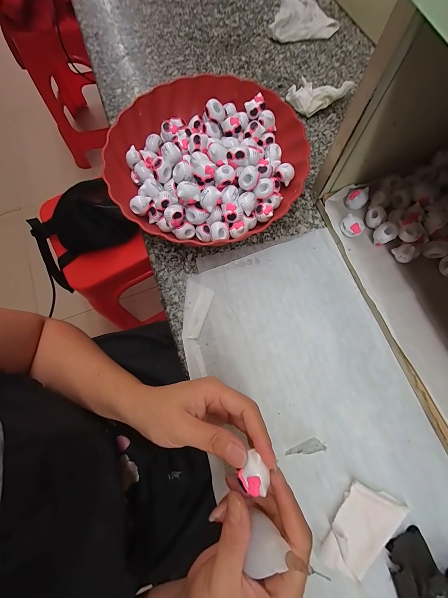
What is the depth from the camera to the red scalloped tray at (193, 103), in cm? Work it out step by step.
Opposite edges: (103, 160), (309, 160)
Real span across the view ≈ 26.6 cm
Apparent span = 309 - 103 = 206 px
Focal length ≈ 250 px
Distance = focal length · real span / apparent span = 250 · 26.6 / 206 = 32.3 cm
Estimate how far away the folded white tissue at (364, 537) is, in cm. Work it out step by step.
Opposite edges: (383, 491), (341, 571)
Real span across the view ≈ 8.3 cm
Apparent span = √((383 - 341)² + (571 - 491)²) = 90 px
Distance = focal length · real span / apparent span = 250 · 8.3 / 90 = 23.1 cm
